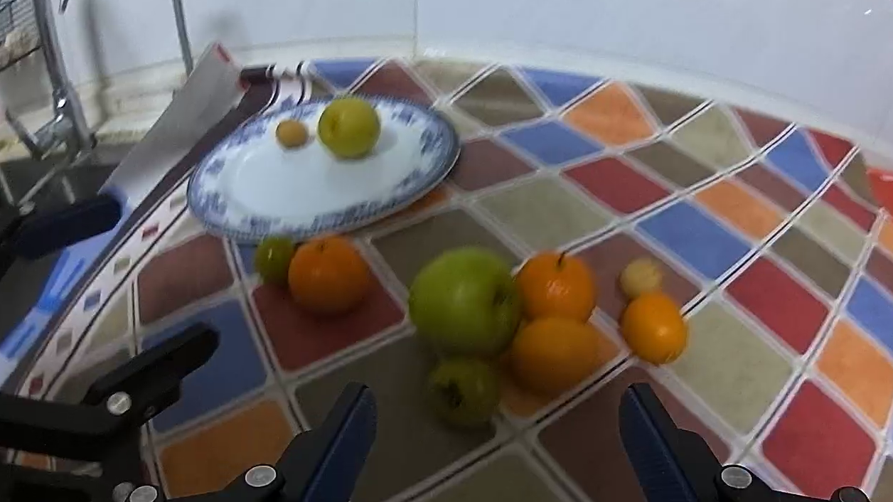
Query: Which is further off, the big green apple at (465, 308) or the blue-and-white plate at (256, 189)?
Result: The blue-and-white plate.
